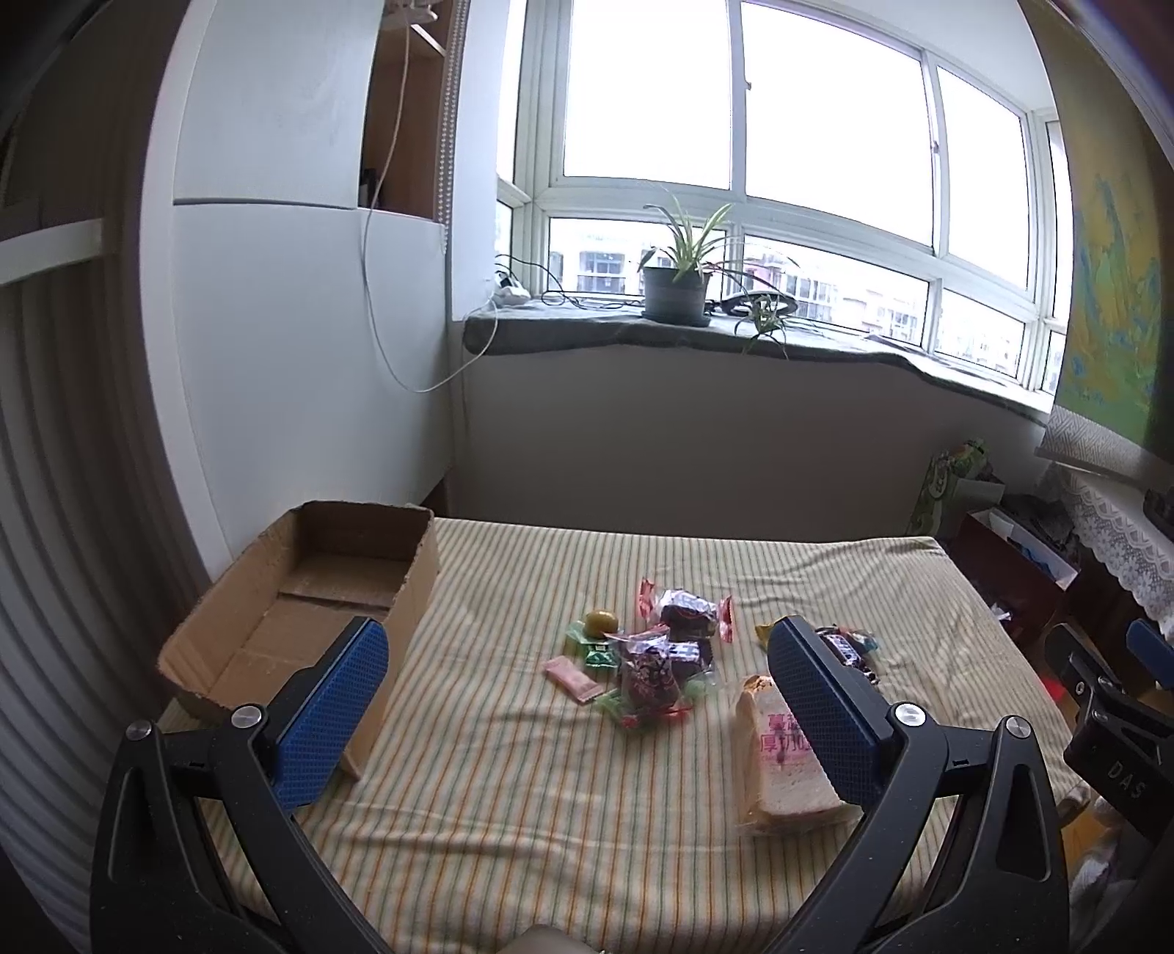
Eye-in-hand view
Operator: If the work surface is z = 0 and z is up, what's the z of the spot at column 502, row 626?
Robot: Around 0.0 cm
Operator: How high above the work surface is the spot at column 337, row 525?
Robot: Around 4.0 cm
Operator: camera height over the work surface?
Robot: Around 27.2 cm
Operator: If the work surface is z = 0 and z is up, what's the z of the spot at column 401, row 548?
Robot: Around 2.0 cm
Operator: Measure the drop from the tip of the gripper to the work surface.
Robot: Around 18.3 cm
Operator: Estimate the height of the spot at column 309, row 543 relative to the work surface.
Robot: Around 1.8 cm
